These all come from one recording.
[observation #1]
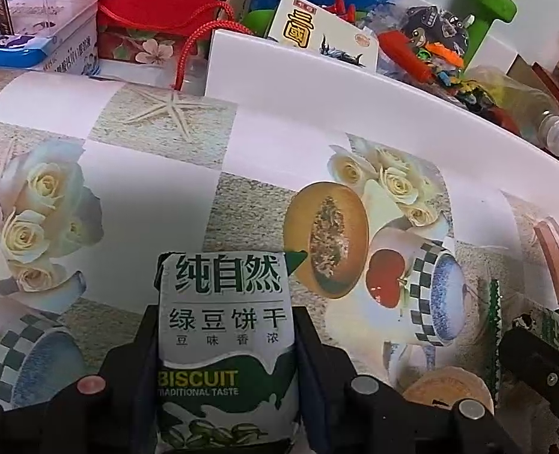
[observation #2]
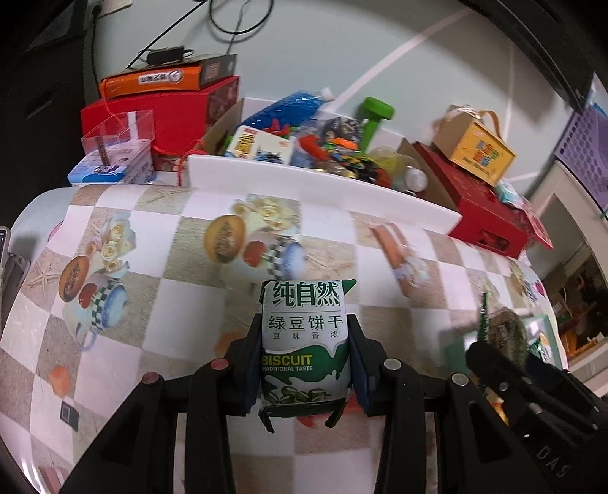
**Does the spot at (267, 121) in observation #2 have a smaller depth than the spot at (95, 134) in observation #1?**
No.

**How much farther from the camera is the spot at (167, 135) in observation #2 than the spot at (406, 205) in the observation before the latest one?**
0.129 m.

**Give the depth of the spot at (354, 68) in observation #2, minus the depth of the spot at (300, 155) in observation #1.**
0.200 m.

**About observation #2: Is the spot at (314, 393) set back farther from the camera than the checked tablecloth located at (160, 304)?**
No.

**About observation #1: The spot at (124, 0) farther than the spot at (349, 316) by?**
About 0.113 m.

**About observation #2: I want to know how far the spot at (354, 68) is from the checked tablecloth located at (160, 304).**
About 0.549 m.

